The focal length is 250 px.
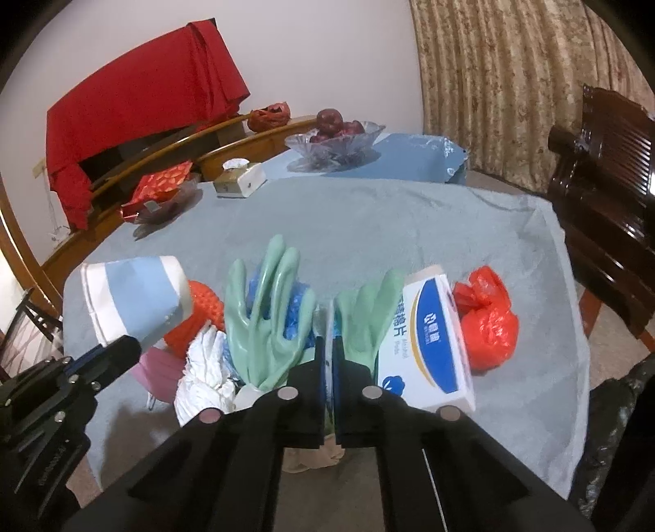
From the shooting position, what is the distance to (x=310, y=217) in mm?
384

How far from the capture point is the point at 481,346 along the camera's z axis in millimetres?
147

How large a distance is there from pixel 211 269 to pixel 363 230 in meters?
0.220

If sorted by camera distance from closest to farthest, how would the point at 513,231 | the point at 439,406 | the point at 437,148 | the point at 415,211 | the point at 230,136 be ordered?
the point at 439,406 → the point at 513,231 → the point at 415,211 → the point at 437,148 → the point at 230,136

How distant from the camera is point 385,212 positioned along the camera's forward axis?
0.346 meters

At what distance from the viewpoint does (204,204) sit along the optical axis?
1.913ft

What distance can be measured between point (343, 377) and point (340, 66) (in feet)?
6.708

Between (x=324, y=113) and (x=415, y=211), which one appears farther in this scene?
(x=324, y=113)

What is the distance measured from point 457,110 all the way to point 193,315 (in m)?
2.367

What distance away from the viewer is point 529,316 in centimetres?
17.3

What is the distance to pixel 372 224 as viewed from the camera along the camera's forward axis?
33.3 cm

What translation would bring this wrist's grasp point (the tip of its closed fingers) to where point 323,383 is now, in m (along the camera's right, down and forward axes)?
(-0.003, 0.002, -0.042)

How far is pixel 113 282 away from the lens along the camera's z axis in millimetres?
117

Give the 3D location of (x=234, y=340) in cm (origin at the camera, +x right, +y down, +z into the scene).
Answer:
(-6.9, 4.6, 17.4)

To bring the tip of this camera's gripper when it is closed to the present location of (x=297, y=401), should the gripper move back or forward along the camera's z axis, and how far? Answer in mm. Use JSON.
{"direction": "back", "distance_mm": 54}

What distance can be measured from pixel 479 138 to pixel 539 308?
2.104 m

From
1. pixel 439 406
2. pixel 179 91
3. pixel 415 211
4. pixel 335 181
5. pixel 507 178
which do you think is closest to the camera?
pixel 439 406

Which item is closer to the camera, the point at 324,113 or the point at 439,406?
the point at 439,406

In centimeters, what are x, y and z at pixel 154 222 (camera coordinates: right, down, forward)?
(-46.8, -15.3, 55.1)

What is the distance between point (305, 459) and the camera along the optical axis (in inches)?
4.84

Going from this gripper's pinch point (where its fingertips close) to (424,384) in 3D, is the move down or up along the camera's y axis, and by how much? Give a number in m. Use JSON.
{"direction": "down", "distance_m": 0.022}

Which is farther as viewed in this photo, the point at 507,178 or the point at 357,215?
the point at 507,178

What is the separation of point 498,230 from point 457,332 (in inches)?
8.57

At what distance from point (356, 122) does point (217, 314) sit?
1.963ft

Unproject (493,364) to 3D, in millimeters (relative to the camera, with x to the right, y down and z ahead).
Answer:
(120, 61, 146)

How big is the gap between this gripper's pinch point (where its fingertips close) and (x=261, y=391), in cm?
6.1

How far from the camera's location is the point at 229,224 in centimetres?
44.0
